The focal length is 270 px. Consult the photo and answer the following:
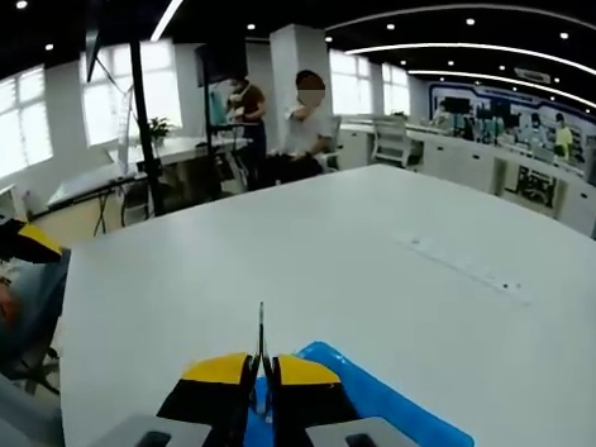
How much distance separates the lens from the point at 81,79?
2607mm

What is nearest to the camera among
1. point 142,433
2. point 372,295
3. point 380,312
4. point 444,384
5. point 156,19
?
point 142,433

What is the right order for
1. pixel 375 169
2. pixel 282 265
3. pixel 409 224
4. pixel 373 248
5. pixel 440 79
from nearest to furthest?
1. pixel 282 265
2. pixel 373 248
3. pixel 409 224
4. pixel 375 169
5. pixel 440 79

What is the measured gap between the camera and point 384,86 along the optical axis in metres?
5.672

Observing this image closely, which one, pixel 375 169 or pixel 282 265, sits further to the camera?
pixel 375 169

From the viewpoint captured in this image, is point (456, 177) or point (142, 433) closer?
point (142, 433)

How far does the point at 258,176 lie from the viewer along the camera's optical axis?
2.251 m

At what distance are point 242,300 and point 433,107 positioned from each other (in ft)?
25.541

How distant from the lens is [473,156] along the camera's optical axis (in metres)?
1.998

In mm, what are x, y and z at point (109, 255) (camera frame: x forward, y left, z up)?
(437, 374, -65)

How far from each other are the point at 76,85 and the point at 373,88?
600.6 centimetres

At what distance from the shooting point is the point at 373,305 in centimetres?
32.9

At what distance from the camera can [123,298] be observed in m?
0.324

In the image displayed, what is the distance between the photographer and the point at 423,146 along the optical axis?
100.94 inches

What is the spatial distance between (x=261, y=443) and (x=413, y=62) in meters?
7.152

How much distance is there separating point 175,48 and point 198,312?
15.191 feet

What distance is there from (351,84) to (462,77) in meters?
3.222

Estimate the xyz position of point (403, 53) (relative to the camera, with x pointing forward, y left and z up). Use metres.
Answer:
(4.770, -2.487, 3.720)

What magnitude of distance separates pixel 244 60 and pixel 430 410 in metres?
1.905

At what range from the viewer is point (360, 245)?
47.9cm

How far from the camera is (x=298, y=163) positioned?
2.075 meters

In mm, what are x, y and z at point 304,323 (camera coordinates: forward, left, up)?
(304, -10, -119)

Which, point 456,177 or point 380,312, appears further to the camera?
point 456,177
